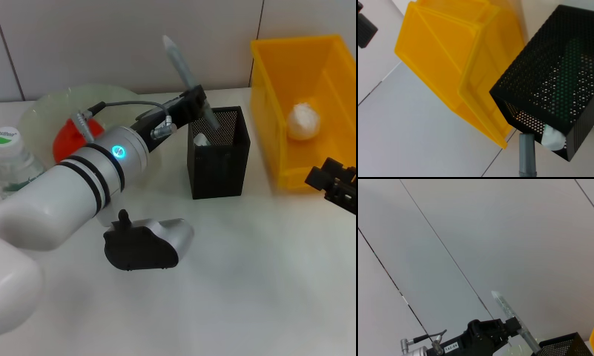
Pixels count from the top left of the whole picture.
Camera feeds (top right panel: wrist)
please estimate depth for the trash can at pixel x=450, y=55 37.5 centimeters from the camera.
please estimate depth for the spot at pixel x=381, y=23 58.1 centimeters from the camera.
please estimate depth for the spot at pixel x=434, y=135 48.8 centimeters from the camera.
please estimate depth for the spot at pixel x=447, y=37 35.1 centimeters from the camera.
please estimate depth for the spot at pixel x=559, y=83 17.2 centimeters from the camera.
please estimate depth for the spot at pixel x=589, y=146 37.4 centimeters from the camera.
